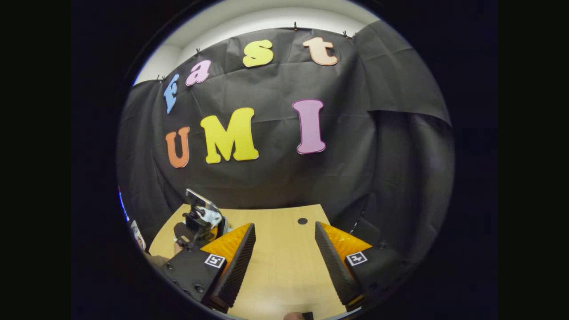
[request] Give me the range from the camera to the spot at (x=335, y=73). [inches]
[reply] 24.5 inches
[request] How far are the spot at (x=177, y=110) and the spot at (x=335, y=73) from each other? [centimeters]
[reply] 107.7 centimeters
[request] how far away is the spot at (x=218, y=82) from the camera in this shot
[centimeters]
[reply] 64.0 centimeters
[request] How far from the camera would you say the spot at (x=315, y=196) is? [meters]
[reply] 0.839 meters
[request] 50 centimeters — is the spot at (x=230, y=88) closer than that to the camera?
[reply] no
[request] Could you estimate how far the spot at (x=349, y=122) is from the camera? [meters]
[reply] 0.736 meters
